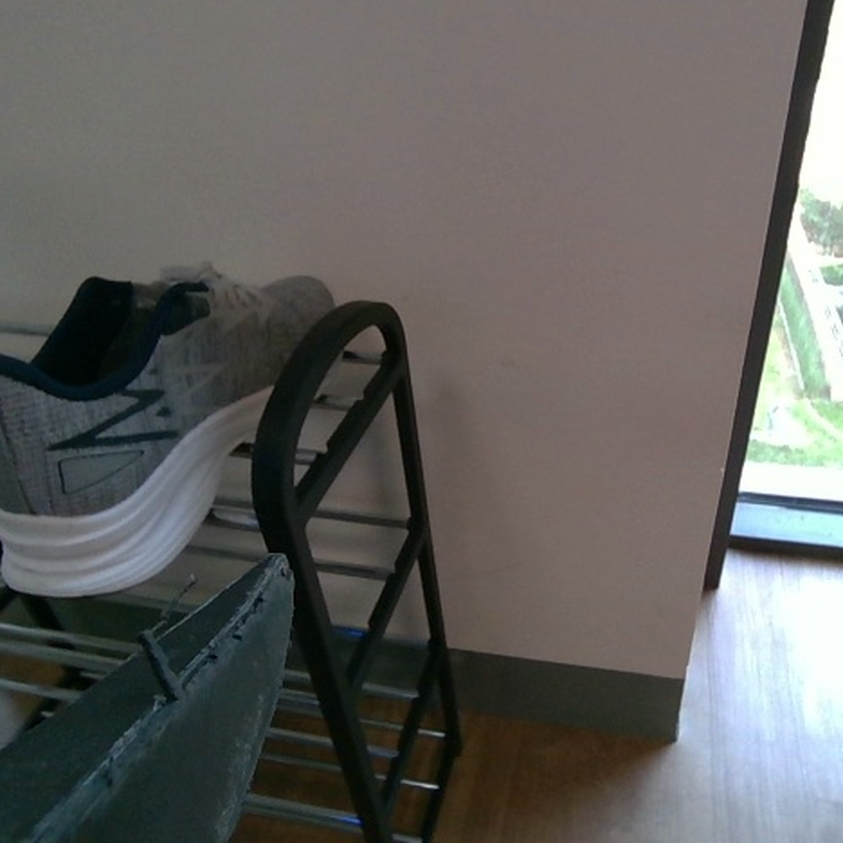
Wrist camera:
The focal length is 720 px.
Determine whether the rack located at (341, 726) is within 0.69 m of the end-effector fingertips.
Yes.
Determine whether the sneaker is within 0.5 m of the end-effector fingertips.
Yes.
